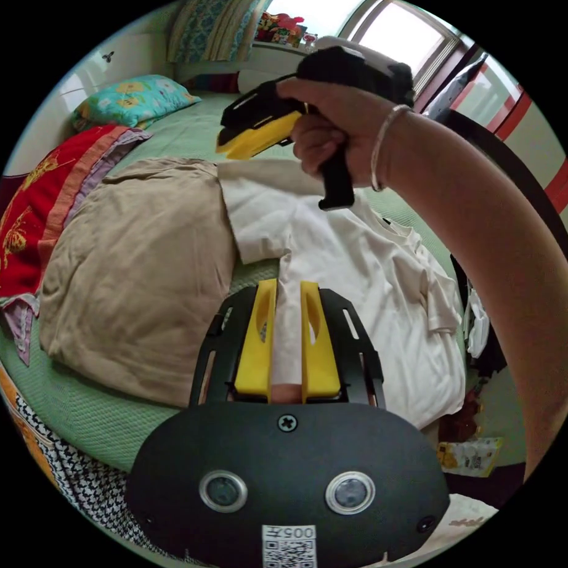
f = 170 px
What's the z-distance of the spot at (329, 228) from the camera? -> About 36.2 cm.
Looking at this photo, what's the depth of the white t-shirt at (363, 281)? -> About 32.9 cm.
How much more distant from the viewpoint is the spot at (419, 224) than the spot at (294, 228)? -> About 22.5 cm.
